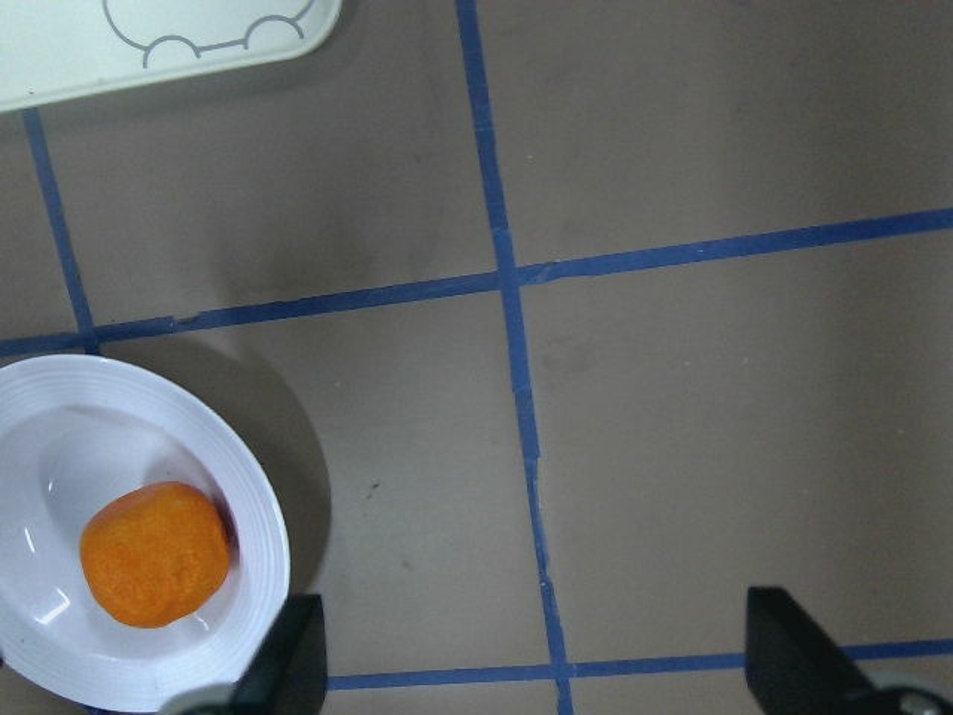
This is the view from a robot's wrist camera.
### Would pulling the orange near (154, 551) to the left bring it closer to the centre of the photo?
no

### In a sideways sweep starting at the far left edge of the camera view, does the gripper line up with the orange near (154, 551) before or after its current spot?
before

### Cutting the print down the middle and keeping only the right piece, would you still have most of the plate near (94, 428)?
no

### If a printed copy of the photo were rotated by 180 degrees twice, where would the plate near (94, 428) be, right or left?
left

